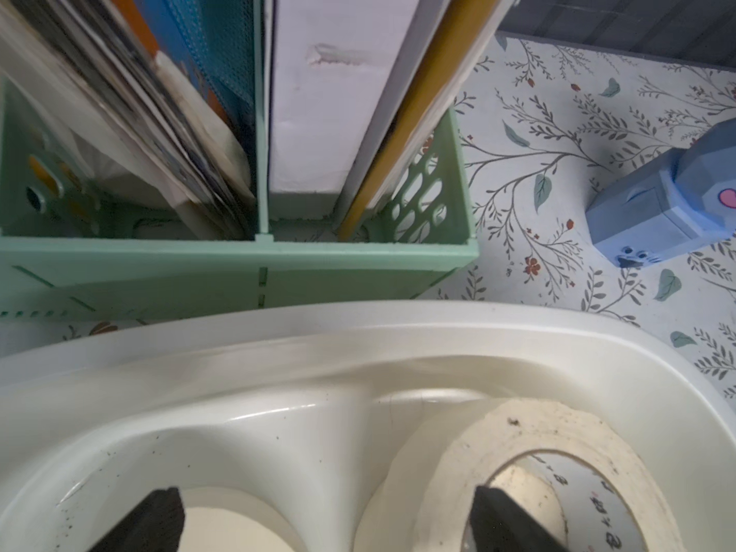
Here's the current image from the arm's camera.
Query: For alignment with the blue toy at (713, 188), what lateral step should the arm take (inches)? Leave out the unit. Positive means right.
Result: +8.7
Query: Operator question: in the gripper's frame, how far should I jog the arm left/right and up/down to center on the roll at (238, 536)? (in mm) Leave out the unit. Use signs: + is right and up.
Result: -34, -53
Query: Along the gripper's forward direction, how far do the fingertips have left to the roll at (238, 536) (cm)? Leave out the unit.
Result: 2.5
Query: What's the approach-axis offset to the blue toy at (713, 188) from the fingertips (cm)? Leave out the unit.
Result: 14.1
